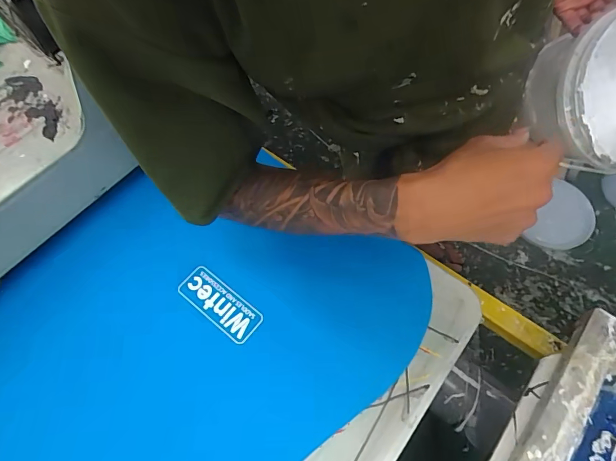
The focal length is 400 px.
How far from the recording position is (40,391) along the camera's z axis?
23.32 inches

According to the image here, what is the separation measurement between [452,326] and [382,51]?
0.372 meters

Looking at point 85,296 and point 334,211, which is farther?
point 85,296

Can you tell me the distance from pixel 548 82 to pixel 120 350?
82.1 centimetres

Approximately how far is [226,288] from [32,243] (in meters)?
0.289

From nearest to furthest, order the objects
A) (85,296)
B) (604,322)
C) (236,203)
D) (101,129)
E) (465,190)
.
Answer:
(465,190) < (236,203) < (604,322) < (101,129) < (85,296)

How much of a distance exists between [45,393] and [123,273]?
0.217 meters

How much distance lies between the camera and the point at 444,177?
0.321 metres

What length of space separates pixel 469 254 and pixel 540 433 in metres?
1.085

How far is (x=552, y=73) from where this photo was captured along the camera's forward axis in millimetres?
574

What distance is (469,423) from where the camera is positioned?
0.637 m

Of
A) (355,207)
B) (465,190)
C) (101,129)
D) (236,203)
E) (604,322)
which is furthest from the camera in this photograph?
(101,129)

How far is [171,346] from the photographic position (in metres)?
0.788

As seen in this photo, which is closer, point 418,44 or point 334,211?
point 418,44

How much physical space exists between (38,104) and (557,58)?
75.8 centimetres

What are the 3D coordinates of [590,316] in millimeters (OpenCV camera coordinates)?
(358, 109, 487)

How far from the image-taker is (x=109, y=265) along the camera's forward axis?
717 mm

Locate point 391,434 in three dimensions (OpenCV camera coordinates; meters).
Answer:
(0.100, 0.243, 0.472)

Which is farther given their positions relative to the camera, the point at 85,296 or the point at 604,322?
the point at 85,296

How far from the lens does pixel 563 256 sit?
1.426 meters

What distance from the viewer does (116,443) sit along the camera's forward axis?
66.6 centimetres

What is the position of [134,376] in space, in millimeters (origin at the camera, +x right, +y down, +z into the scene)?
(-309, 262, 726)

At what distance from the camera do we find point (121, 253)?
0.744m
